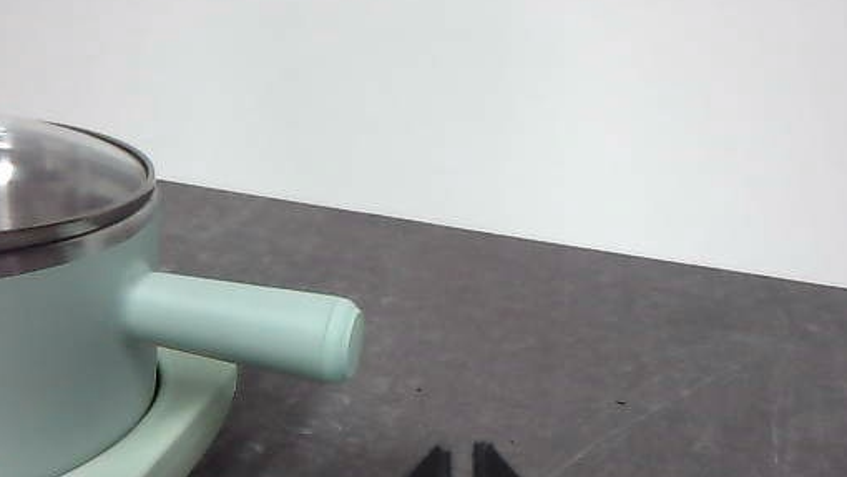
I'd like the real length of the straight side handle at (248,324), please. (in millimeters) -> 84 mm
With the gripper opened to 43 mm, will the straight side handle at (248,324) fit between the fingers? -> yes
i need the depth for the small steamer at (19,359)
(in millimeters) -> 237 mm
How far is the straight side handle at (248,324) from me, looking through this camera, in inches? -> 10.3 in
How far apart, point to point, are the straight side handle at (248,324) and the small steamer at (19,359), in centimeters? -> 7.0 cm
